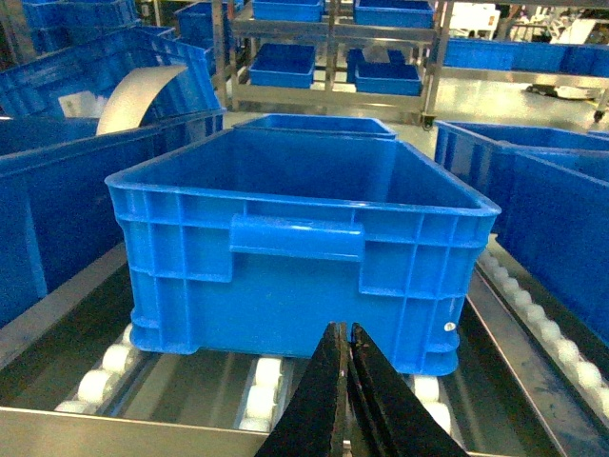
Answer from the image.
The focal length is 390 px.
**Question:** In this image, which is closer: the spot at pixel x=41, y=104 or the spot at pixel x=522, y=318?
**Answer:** The spot at pixel x=522, y=318 is closer to the camera.

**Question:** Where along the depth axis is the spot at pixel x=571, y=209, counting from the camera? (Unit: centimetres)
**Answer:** Roughly 49.9 cm.

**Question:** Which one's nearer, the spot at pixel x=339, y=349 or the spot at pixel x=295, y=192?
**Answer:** That's the spot at pixel x=339, y=349.

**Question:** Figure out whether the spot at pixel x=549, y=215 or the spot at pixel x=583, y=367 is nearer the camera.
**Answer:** The spot at pixel x=583, y=367 is in front.

